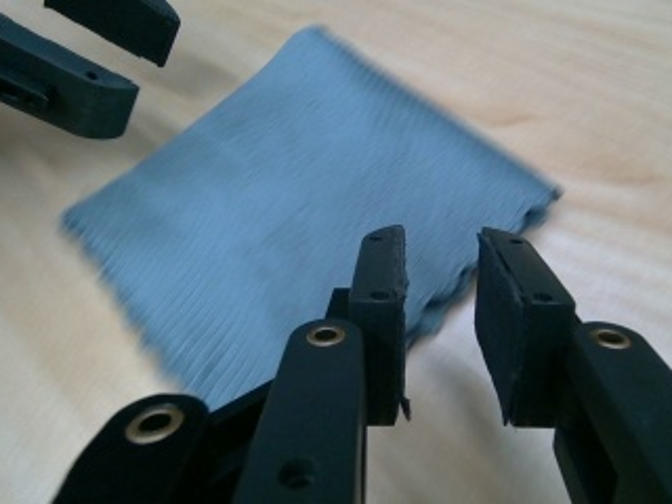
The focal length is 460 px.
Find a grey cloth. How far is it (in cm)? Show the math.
Location: (322, 158)
Edge pixels: (153, 345), (449, 117)
Apparent size = √((449 − 153)² + (345 − 117)²) = 374 px
Real size ≈ 12.7 cm
Depth = focal length × real size / apparent size = 460 × 12.7 / 374 = 15.6 cm
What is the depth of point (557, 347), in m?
0.072
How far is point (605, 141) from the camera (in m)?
0.165
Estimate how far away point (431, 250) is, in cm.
13.9
